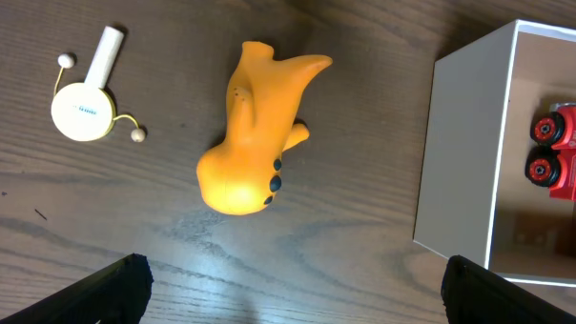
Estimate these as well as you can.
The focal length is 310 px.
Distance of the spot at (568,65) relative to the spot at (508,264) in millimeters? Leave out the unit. 186
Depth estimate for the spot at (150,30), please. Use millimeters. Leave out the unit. 283
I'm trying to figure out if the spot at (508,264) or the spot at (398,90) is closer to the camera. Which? spot at (508,264)
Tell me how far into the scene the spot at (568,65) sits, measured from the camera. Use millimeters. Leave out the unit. 272
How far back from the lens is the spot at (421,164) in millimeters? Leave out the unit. 318
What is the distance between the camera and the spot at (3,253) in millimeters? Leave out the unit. 273
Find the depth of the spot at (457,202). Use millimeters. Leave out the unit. 249
